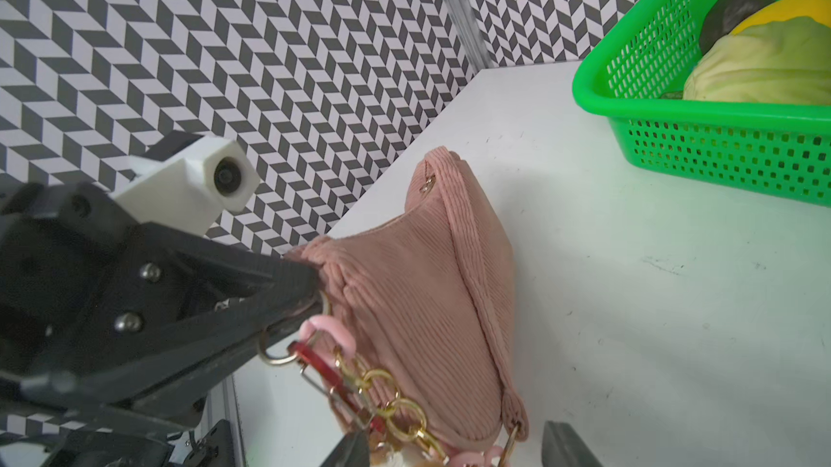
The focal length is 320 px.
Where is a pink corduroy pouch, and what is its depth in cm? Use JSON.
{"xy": [442, 349], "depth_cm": 17.0}
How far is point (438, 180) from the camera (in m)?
0.261
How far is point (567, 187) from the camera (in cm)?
35.6
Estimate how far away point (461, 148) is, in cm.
53.7
